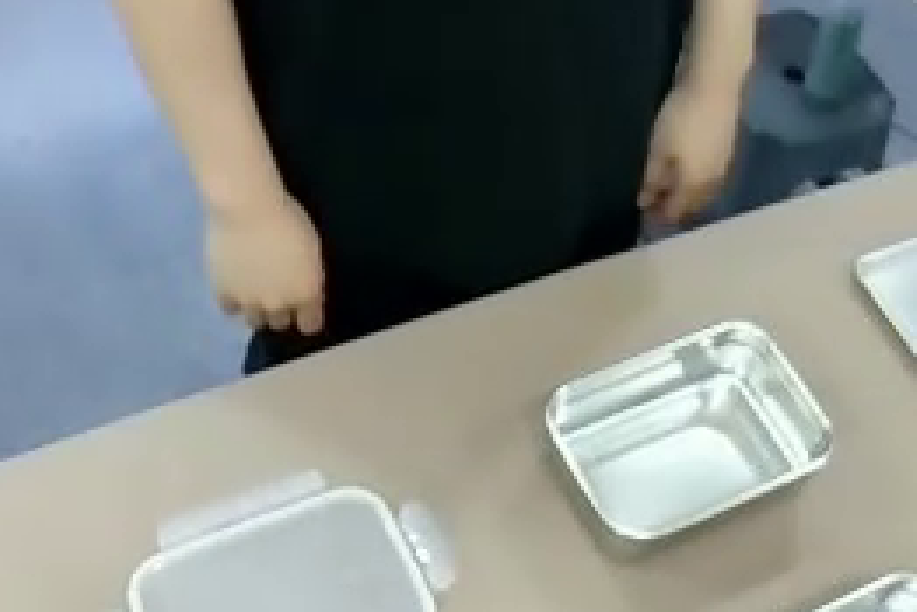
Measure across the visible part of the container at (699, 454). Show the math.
True size ≈ 12.4 cm
Edge pixels: (654, 351), (725, 511)
Apparent size = sqrt((725 - 654)^2 + (511 - 351)^2) = 175 px
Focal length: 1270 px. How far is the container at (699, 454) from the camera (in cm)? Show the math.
Depth = focal length * true size / apparent size = 1270 * 12.4 / 175 = 90.0 cm
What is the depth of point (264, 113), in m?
0.897
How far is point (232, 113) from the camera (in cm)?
82.4
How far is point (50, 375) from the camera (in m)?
2.004
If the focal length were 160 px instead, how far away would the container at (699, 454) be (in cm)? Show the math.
Depth = focal length * true size / apparent size = 160 * 12.4 / 175 = 11.3 cm
